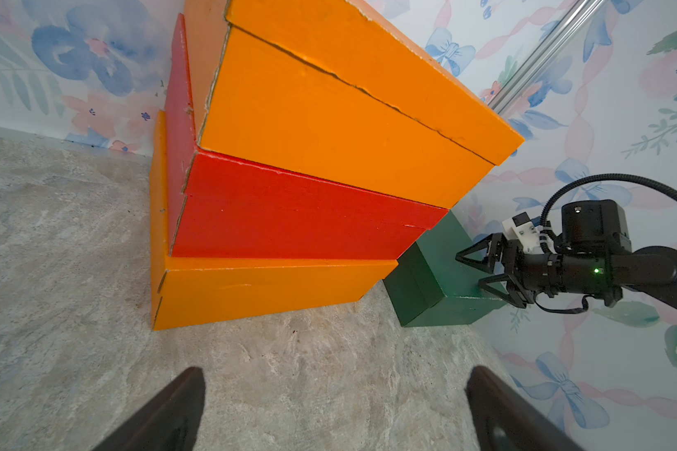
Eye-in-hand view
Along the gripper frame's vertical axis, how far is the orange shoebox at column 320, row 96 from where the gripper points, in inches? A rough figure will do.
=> up: 3 inches
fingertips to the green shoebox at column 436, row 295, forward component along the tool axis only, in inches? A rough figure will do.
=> 13 inches
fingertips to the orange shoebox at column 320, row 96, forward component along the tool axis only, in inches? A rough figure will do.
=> 6 inches
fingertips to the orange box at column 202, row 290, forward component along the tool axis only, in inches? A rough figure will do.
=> 7 inches
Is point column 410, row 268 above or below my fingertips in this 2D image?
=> above
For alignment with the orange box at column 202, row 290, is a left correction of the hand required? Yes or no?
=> yes
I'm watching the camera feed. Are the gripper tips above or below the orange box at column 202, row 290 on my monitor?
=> below
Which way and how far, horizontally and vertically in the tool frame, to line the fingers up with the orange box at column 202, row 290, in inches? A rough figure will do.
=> left: 6 inches, down: 4 inches
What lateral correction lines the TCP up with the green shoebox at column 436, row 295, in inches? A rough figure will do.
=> right: 7 inches
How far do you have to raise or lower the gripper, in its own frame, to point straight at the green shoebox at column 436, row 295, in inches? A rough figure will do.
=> down: 10 inches
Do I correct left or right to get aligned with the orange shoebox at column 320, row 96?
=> left
